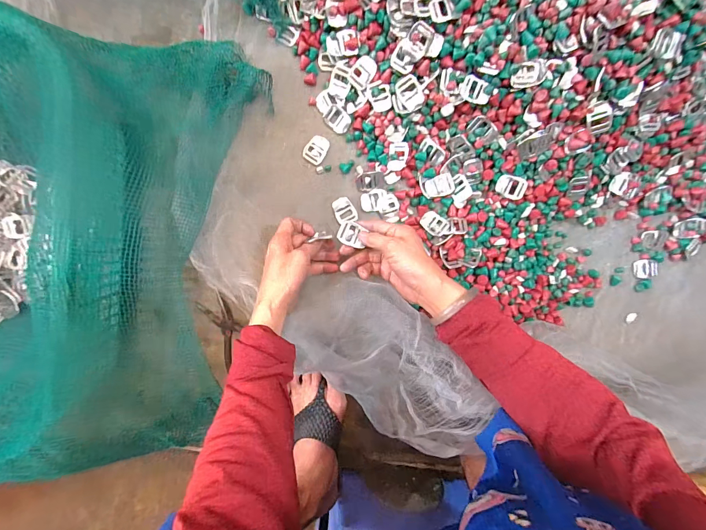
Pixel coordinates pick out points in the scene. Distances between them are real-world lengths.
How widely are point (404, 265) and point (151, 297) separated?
0.37m

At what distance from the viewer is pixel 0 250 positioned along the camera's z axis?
1.489ft

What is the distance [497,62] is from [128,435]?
61.7cm

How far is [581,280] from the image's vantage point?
505mm

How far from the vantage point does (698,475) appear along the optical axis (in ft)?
1.95

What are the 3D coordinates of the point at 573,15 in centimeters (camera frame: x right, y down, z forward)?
(25.1, -28.3, 37.8)

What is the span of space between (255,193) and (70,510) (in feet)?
2.42

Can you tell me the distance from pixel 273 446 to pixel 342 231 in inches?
9.68

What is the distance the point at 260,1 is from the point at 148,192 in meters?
0.30

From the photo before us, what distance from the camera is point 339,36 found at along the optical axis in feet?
1.44

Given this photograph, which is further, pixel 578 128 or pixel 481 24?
pixel 578 128

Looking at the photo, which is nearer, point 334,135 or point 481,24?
point 481,24

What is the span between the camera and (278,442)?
0.963ft

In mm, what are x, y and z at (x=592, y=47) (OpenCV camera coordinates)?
(277, -252, 385)

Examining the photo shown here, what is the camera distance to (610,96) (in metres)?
0.41

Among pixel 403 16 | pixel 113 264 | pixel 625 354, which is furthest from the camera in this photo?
pixel 625 354

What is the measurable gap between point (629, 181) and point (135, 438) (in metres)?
0.72

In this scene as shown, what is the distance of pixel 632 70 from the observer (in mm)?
398

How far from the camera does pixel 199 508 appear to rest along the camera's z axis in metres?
0.25

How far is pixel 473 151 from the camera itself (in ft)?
1.52

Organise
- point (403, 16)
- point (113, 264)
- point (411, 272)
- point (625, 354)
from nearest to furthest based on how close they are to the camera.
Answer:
point (411, 272), point (403, 16), point (113, 264), point (625, 354)

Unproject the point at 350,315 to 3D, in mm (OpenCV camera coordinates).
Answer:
(-3, 59, 392)

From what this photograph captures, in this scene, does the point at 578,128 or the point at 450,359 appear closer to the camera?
the point at 450,359
